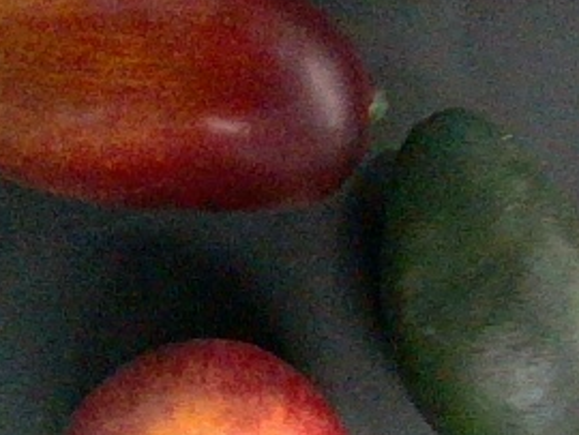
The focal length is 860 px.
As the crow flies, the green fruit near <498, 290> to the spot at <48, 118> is 115 mm.
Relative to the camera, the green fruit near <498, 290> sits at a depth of 203 mm.
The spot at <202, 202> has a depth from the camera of 220 mm.
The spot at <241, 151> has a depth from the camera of 209 mm.
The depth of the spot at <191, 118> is 207 mm.
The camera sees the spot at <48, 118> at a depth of 210 mm.
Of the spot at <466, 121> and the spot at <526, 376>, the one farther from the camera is the spot at <466, 121>.
